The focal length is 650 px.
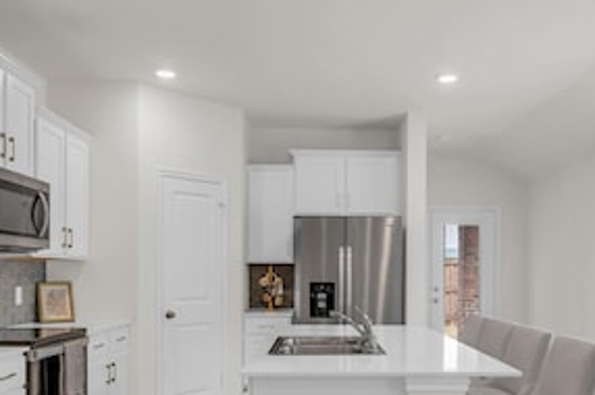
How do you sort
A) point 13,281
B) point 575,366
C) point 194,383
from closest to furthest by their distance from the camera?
point 575,366
point 13,281
point 194,383

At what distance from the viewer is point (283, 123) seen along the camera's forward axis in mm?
6347

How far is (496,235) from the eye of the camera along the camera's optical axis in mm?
7448

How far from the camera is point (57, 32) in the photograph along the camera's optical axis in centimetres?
410

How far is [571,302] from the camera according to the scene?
6257 mm

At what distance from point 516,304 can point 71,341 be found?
210 inches

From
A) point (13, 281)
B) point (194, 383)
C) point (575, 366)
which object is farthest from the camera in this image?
point (194, 383)

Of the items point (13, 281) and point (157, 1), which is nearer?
point (157, 1)

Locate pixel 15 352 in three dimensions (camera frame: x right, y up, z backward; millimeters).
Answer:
(-1334, -746, -3112)

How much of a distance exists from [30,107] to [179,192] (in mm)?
1556

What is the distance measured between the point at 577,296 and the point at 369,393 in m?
4.38

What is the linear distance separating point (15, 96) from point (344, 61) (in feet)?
6.69

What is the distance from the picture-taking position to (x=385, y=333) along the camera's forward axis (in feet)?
12.6

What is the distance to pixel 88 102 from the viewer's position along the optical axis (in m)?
5.16

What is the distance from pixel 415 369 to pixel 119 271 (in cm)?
308

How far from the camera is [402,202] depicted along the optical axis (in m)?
5.85

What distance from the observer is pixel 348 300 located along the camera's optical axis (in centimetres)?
557

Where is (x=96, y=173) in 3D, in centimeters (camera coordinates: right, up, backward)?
(-151, 16, -507)

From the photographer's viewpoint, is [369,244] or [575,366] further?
[369,244]

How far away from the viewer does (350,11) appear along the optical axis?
3661 mm

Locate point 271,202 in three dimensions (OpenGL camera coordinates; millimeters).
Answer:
(-230, -67, -6080)

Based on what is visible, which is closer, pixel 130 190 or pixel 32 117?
pixel 32 117

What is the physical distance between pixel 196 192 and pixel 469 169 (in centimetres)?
356
